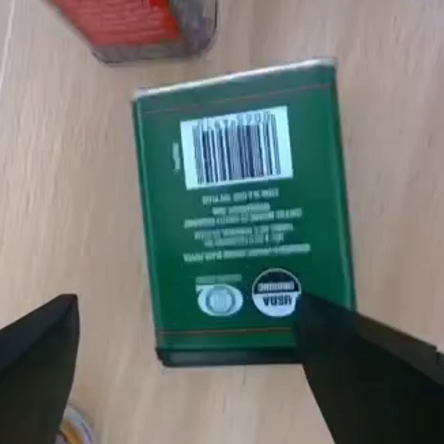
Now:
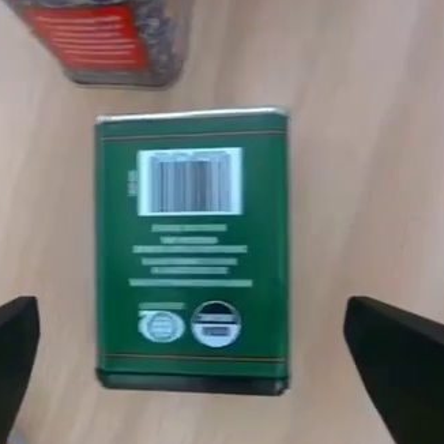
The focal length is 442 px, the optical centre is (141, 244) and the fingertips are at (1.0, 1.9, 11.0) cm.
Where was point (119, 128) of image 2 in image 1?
[157, 101]
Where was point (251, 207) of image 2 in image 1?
[302, 168]
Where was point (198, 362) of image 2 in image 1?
[260, 334]
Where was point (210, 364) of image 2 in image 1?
[272, 335]
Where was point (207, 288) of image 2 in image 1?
[264, 256]
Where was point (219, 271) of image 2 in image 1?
[276, 238]
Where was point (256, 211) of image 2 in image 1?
[308, 172]
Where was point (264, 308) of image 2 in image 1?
[325, 272]
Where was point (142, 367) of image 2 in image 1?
[202, 343]
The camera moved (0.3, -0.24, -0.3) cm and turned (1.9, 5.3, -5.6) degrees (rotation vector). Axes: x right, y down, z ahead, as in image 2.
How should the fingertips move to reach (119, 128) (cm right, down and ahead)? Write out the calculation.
Same point in image 1: (157, 101)
Lens distortion: small
With the camera's turn undone = (157, 101) rotated by (-1.9, -5.3, 5.6) degrees = (129, 117)
Parallax in y = 117 − 128 = -11 px
Pixels from centre = 117 − 244 = -127 px
Depth = (focal length × move down − pixels from centre × move ahead) ÷ parallax = (442 × (-0.24) − (-127) × (-0.3)) ÷ (-11) = (-106.08 − 38.1) ÷ (-11) = -144.18 ÷ (-11) = 13.1 cm
Right of the camera = (x − centre x) × depth ÷ focal length = (119 − 141) × 13.1 ÷ 442 = -0.7 cm
Down from the camera = (y − centre y) × depth ÷ focal length = (128 − 244) × 13.1 ÷ 442 = -3.4 cm
Offset = (right, down, depth) − fingertips = (-0.7, -3.4, 13.1) − (1.0, 1.9, 11.0) = (-1.7, -5.3, 2.1) cm
Is that point where the fingertips would close? no
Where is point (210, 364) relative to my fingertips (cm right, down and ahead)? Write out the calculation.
Same point in image 1: (272, 335)
Lens distortion: small
With the camera's turn undone = (272, 335) rotated by (-1.9, -5.3, 5.6) degrees = (219, 358)
Parallax in x = 219 − 210 = 9 px, too small to triangulate
Depth ≈ 12.5 cm
Right of the camera = (x − centre x) × depth ÷ focal length = (210 − 141) × 12.5 ÷ 442 = 2.0 cm
Down from the camera = (y − centre y) × depth ÷ focal length = (364 − 244) × 12.5 ÷ 442 = 3.4 cm
Offset = (right, down, depth) − fingertips = (2.0, 3.4, 12.5) − (1.0, 1.9, 11.0) = (1.0, 1.5, 1.5) cm
Is that point where the fingertips would close? no
